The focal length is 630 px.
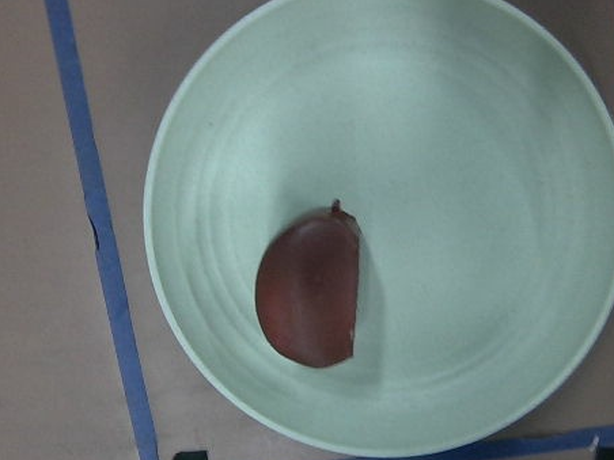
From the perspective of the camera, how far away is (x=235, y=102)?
0.879ft

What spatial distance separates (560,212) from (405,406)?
0.112 m

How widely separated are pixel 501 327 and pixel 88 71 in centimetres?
21.5

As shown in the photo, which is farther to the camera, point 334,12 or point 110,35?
point 110,35

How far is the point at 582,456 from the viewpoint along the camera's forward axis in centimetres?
29.3

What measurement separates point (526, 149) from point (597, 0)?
0.070 meters

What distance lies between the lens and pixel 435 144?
0.271 m

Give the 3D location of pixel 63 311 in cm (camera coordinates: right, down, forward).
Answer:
(-11.2, 3.8, 29.7)

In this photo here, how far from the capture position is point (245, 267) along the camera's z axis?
11.18 inches

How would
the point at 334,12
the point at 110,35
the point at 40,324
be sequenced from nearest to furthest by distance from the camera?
the point at 334,12
the point at 110,35
the point at 40,324

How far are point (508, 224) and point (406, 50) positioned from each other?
8.8 cm

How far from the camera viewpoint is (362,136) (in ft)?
0.894

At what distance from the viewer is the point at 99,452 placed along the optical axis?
0.308m

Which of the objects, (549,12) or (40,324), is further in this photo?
(40,324)

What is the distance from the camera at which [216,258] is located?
282 mm

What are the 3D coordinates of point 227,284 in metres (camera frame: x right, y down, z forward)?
(-0.035, 0.024, 0.284)

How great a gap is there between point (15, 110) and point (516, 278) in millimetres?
233

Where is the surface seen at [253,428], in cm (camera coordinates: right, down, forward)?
(-2.5, 9.5, 30.1)

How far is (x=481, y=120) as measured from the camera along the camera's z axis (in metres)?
0.268

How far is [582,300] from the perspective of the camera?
0.263 metres

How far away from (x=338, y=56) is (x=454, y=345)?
0.456 feet

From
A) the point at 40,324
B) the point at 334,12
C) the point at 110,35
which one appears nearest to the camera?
the point at 334,12

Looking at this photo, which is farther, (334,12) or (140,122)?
(140,122)
